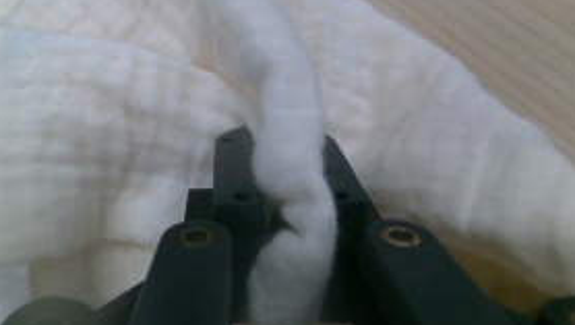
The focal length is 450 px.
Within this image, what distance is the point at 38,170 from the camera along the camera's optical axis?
0.324 ft

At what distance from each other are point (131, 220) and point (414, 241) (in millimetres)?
62

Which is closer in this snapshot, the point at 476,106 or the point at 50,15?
the point at 476,106

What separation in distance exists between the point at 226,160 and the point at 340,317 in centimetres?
3.6

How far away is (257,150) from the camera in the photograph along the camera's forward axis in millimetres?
94

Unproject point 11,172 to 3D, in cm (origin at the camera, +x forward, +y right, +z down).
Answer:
(9.8, -6.4, 0.3)

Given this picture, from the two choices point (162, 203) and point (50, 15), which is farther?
point (50, 15)

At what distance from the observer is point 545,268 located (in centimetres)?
9.3

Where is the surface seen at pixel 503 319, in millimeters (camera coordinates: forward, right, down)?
(58, 25, 19)

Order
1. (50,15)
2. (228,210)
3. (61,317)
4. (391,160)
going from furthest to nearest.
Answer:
(50,15) > (391,160) > (228,210) > (61,317)

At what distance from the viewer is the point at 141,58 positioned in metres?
0.115

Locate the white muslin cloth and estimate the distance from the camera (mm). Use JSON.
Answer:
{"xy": [50, 116], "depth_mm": 103}

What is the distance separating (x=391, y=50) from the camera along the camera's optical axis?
0.117 m

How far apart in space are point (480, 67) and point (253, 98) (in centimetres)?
5.9

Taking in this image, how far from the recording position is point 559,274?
0.092 meters

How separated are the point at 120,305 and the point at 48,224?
1.90 inches

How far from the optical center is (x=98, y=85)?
109 millimetres

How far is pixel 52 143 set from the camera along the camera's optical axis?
10.1cm
